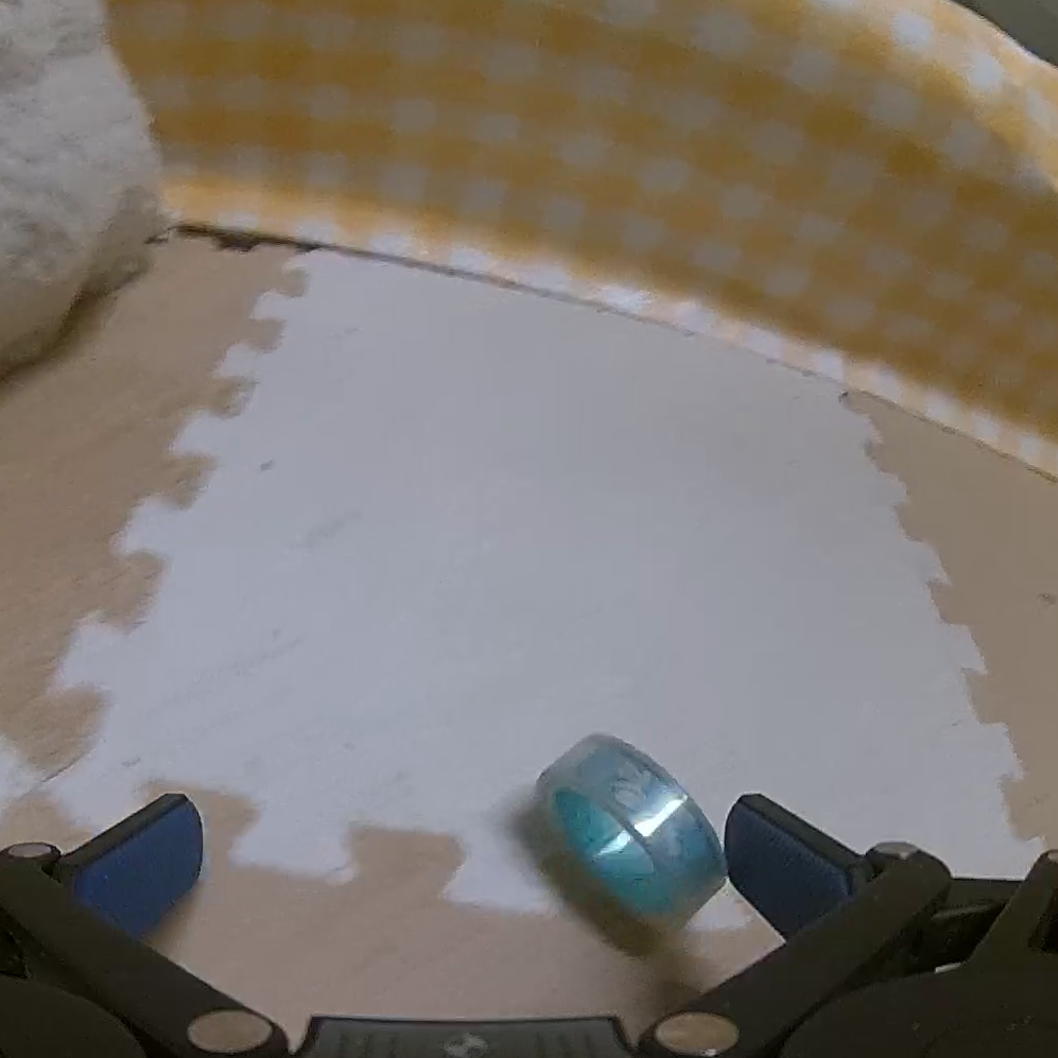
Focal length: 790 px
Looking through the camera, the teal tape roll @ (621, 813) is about fifteen centimetres away.
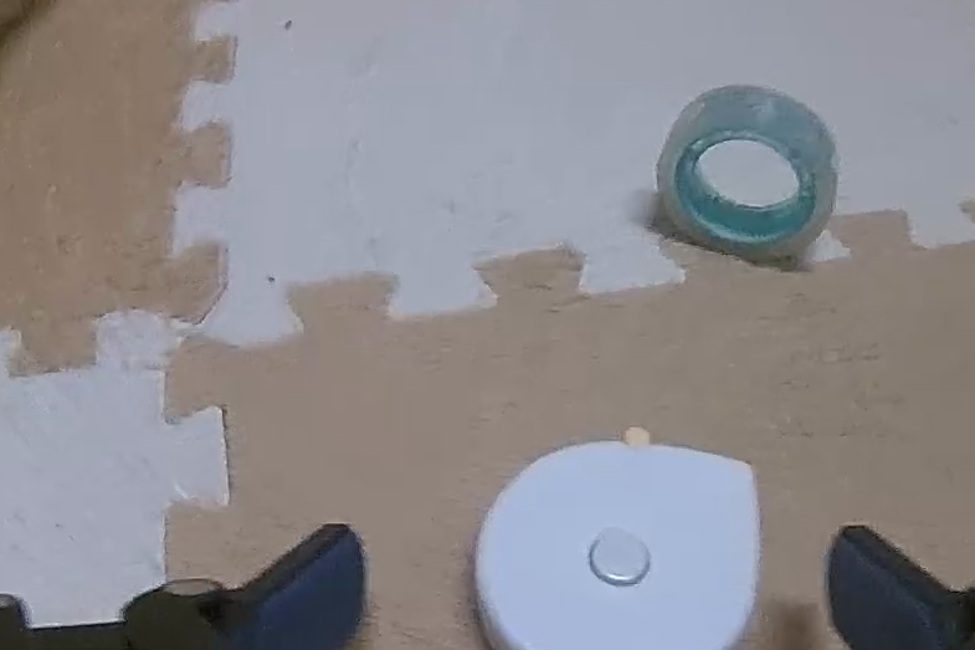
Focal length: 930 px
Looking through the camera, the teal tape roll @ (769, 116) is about twenty-one centimetres away.
